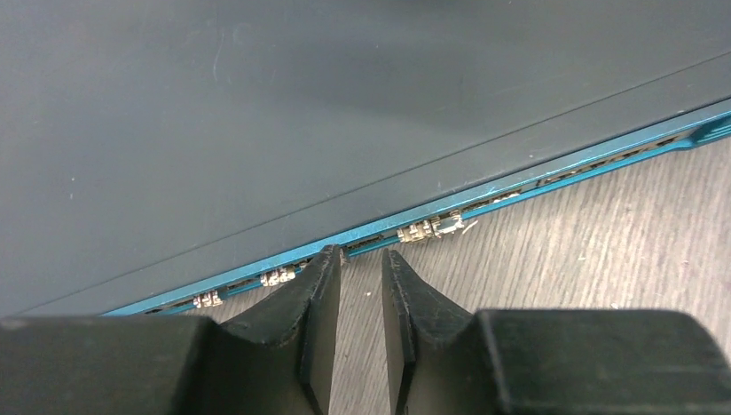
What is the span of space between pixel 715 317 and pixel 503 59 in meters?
0.137

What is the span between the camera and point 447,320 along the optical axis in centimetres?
7.6

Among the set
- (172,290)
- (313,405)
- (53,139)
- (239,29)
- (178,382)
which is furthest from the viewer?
(53,139)

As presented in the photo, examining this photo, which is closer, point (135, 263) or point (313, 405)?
point (313, 405)

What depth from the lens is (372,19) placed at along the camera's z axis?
0.618 feet

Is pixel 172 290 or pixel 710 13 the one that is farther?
pixel 172 290

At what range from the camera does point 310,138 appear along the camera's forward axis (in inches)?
7.15

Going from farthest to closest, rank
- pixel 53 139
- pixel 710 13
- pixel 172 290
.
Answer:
pixel 53 139
pixel 172 290
pixel 710 13

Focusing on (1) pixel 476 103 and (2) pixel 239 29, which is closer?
(1) pixel 476 103

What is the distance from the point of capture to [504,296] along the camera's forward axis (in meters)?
0.179

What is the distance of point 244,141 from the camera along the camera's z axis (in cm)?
19.3

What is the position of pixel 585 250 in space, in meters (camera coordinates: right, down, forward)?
(0.101, 0.020, 0.174)

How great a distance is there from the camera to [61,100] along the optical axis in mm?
246

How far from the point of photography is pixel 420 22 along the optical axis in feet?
0.590

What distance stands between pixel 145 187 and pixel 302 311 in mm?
165

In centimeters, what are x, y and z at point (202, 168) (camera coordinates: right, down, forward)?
(-8.4, -2.0, 19.7)

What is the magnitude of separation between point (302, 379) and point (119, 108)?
231 mm

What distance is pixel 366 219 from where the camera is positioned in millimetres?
163

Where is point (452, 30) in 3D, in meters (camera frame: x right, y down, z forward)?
(0.040, -0.080, 0.173)

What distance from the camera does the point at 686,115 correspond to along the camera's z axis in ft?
0.448

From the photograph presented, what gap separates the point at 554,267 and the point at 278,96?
157mm

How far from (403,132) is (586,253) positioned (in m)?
0.100

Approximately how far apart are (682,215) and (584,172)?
1.72 inches
